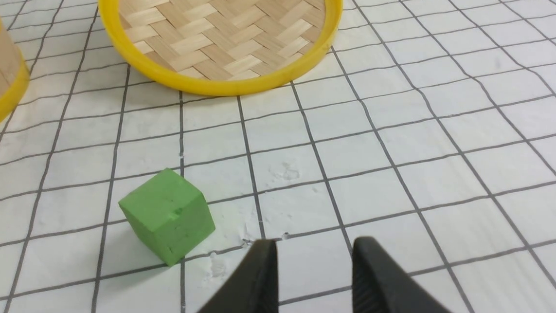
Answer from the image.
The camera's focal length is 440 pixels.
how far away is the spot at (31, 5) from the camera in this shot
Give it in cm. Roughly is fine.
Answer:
Looks like 54 centimeters.
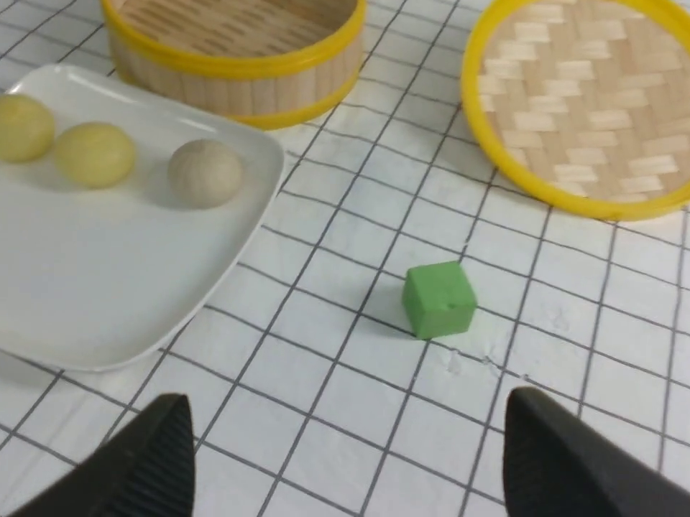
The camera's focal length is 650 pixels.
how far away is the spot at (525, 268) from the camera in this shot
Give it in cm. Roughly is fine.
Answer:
Looks like 46 centimeters.
